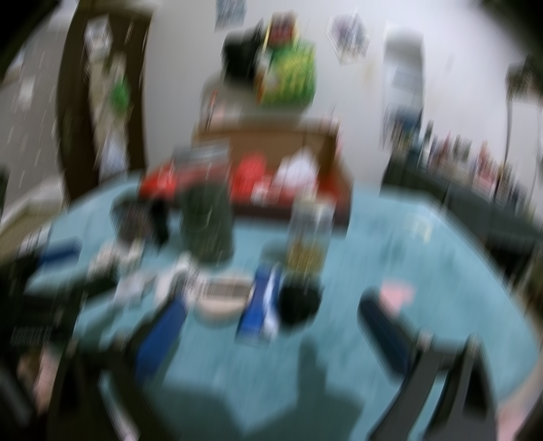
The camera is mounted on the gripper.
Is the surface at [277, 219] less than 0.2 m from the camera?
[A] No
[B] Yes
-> A
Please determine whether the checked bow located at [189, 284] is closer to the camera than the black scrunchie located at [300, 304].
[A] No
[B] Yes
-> A
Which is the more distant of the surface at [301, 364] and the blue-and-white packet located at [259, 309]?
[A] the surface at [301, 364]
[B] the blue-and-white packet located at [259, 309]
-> B
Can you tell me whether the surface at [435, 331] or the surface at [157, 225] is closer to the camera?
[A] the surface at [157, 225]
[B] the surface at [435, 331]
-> B
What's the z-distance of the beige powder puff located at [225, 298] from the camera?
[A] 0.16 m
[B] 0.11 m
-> A
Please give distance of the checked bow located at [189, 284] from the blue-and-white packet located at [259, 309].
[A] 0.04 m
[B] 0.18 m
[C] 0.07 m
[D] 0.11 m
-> C
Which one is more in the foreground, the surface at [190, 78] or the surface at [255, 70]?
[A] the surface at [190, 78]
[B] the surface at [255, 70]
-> B
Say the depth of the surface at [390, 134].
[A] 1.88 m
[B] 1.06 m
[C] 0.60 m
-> B
